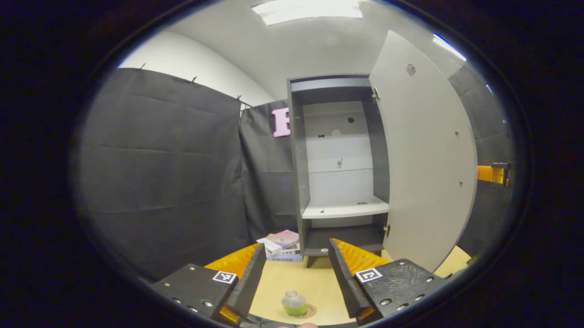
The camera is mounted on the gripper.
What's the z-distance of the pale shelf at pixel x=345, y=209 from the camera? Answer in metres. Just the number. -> 0.571
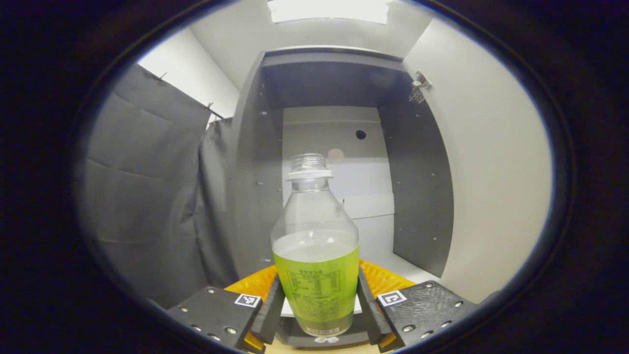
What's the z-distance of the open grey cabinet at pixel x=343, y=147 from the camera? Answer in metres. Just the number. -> 0.545
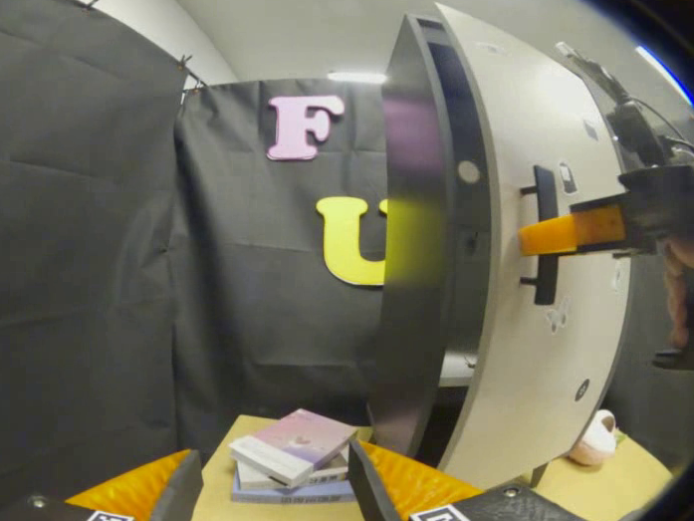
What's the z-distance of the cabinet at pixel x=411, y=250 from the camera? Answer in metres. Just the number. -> 0.508
